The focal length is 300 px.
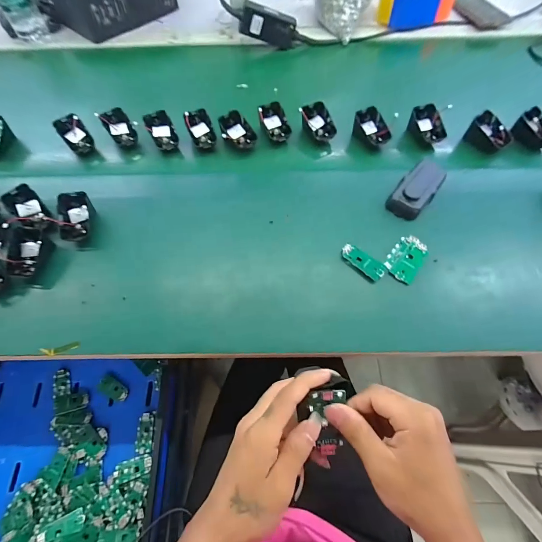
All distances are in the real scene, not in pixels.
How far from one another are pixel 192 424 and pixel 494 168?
0.767 m

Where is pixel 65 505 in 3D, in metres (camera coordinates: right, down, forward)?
(-0.334, 0.380, 0.456)

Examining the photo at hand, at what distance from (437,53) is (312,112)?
1.502 feet

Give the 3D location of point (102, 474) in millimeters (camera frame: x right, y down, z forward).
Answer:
(-286, 346, 483)

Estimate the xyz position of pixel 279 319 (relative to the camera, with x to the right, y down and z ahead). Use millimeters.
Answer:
(15, 101, 609)

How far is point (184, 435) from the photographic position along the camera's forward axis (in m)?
0.585

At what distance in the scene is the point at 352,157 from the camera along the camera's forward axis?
548 millimetres

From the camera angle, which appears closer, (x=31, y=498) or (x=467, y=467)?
(x=31, y=498)

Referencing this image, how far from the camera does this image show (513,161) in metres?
0.559

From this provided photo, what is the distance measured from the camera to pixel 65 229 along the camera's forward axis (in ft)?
1.368

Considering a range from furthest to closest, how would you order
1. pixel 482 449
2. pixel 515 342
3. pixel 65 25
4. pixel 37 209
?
pixel 482 449
pixel 65 25
pixel 515 342
pixel 37 209

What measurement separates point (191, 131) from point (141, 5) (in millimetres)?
444

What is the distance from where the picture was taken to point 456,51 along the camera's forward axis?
756 millimetres

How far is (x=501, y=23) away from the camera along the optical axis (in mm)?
729

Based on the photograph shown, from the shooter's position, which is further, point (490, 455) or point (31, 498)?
point (490, 455)

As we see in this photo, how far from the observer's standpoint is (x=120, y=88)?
838 millimetres

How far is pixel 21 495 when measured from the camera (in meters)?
0.464

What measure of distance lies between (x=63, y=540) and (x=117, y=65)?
103.4 cm

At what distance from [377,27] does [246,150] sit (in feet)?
1.620

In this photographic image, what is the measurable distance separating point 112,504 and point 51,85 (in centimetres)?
95.5

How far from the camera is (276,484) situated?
227 millimetres

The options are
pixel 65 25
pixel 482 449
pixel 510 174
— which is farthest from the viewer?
pixel 482 449

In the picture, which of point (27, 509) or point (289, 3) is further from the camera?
point (289, 3)
